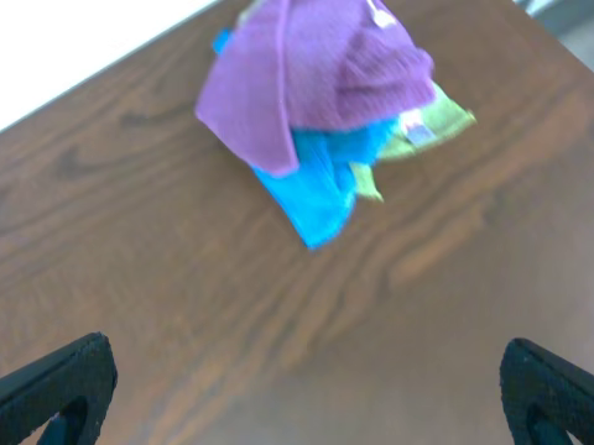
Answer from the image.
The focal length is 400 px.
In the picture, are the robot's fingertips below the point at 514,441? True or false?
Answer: False.
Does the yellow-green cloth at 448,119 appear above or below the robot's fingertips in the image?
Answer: Above.
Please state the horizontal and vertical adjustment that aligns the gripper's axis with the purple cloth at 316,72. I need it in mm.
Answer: Right by 8 millimeters, then up by 47 millimeters.
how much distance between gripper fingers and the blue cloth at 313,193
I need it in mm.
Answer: 238 millimeters.
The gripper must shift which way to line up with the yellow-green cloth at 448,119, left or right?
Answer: Right.
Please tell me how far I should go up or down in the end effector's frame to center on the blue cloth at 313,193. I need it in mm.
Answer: Down by 44 millimeters.
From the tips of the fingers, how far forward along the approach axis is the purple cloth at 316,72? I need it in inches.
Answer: 10.2 inches.
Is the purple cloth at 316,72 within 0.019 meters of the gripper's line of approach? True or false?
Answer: False.
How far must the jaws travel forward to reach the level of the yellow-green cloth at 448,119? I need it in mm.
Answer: 288 millimeters.
